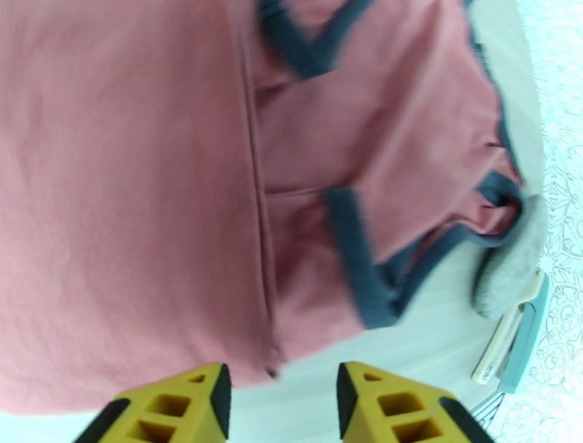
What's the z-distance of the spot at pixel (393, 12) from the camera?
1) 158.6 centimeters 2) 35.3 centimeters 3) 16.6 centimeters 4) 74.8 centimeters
3
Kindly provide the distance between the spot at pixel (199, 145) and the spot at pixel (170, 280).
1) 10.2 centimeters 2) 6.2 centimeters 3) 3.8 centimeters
2
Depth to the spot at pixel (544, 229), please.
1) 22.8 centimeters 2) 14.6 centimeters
1
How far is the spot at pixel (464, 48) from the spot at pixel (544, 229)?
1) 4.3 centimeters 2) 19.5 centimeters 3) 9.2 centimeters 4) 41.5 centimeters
2
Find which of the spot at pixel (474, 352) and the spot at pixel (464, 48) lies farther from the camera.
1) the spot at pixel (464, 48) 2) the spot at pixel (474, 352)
2
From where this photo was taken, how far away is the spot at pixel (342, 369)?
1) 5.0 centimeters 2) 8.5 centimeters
2
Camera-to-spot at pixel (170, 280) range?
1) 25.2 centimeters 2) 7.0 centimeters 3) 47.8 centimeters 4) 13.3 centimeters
4
